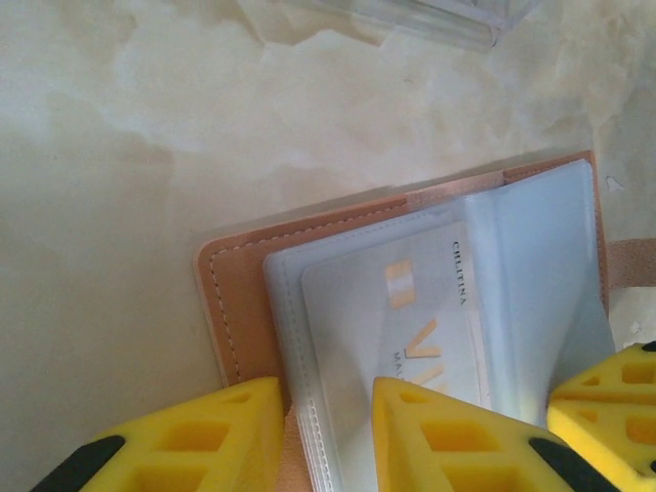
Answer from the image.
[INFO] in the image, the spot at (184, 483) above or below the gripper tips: below
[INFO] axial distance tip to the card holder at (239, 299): 0.8 cm
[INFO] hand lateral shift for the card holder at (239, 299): left by 1.9 cm
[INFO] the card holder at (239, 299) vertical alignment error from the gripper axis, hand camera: up by 2.2 cm
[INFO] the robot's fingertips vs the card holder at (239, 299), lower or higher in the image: lower
